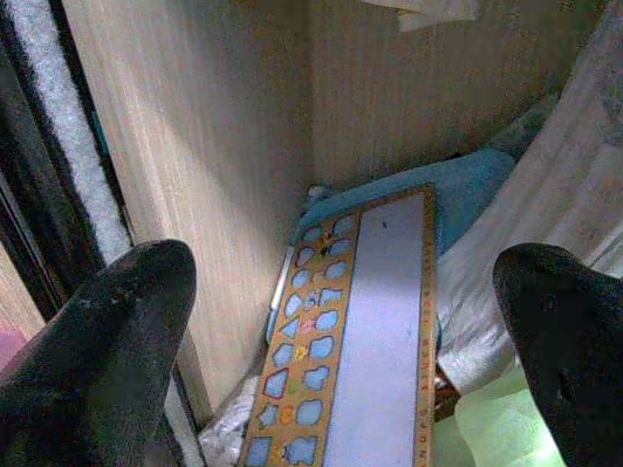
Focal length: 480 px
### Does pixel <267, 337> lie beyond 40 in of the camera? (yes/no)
no

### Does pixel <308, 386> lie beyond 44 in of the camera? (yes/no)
no

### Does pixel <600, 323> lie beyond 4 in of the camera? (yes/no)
no

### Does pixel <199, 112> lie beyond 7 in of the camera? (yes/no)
yes

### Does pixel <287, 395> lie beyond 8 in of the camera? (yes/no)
yes

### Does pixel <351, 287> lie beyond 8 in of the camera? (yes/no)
yes

